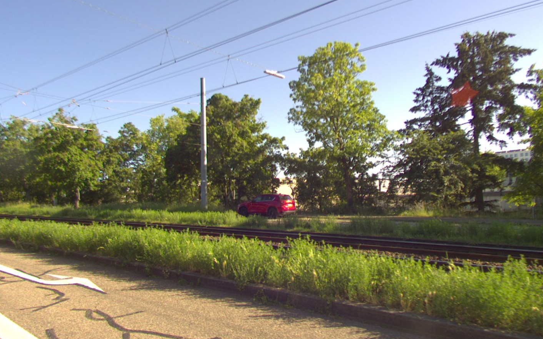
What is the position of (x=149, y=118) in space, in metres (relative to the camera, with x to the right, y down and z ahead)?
(-20.40, -8.23, 65.97)

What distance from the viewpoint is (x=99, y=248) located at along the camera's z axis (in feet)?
30.1

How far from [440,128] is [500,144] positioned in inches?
217

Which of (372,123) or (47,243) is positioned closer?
(47,243)

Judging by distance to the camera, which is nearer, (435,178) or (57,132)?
(435,178)

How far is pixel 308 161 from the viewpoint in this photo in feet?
116

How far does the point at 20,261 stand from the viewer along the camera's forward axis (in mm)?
8913

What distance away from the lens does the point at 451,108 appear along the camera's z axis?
33.8 m

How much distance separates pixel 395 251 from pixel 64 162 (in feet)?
145

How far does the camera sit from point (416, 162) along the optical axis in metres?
27.5

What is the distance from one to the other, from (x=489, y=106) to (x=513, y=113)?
2.49 meters

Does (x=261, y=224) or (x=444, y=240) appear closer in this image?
(x=444, y=240)

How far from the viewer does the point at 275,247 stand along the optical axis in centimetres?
1044

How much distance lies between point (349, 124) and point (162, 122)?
47.5 metres

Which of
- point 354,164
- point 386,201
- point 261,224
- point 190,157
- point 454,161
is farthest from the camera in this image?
point 190,157

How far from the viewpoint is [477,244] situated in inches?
416

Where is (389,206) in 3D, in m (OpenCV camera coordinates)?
(9.11, 2.73, 29.12)

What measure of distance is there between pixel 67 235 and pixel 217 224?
8323mm

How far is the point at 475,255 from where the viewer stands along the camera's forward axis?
8.51 metres

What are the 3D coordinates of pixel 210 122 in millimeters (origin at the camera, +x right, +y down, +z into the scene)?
(-6016, -4542, 38710)

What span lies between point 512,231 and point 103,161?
56041mm

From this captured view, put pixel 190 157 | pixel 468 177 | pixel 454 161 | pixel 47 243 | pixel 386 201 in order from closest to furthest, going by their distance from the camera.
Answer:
pixel 47 243
pixel 454 161
pixel 468 177
pixel 386 201
pixel 190 157

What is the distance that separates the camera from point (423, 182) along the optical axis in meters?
26.2
